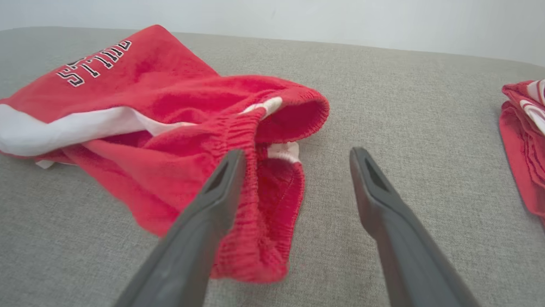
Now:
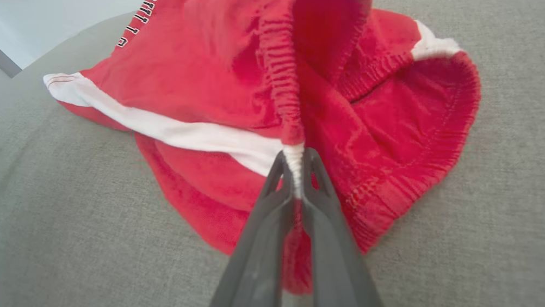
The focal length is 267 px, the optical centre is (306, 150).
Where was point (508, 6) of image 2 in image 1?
[355, 115]
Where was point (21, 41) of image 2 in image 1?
out of view
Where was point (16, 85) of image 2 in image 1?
out of view
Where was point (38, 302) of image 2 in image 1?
out of view
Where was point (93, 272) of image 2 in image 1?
out of view
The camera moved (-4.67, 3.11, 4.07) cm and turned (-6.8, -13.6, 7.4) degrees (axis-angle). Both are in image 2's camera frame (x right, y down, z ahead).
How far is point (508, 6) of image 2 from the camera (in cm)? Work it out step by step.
Match in image 1: (355, 115)
Lens distortion: too large to triangulate
Depth by eye ≈ 17.7 cm
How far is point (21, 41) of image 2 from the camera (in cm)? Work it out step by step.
Match in image 1: out of view, so can't triangulate
Depth by eye ≈ 80.6 cm
